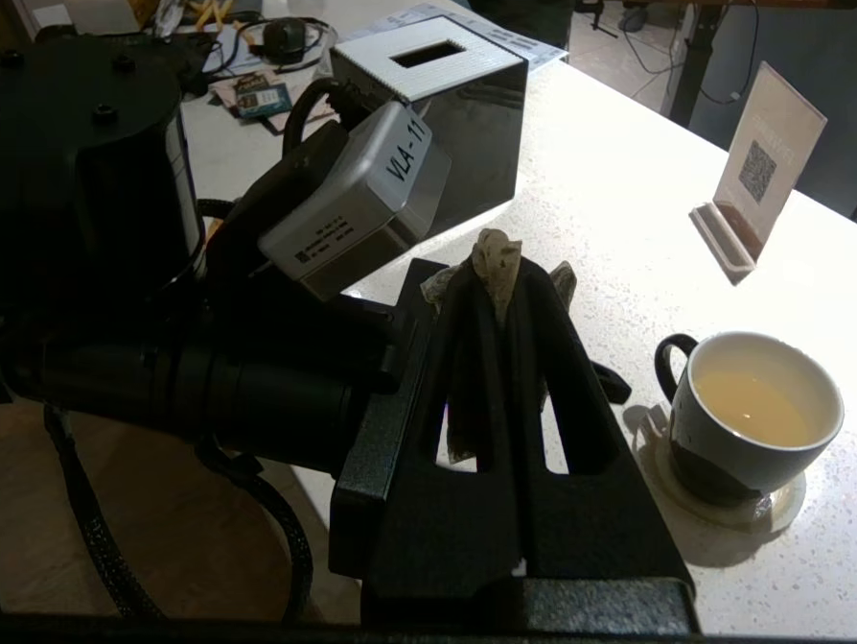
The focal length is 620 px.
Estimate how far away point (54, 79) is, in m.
0.180
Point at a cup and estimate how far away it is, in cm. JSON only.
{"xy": [733, 467], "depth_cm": 36.7}
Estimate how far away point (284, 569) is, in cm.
117.3
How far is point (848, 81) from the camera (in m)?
1.492
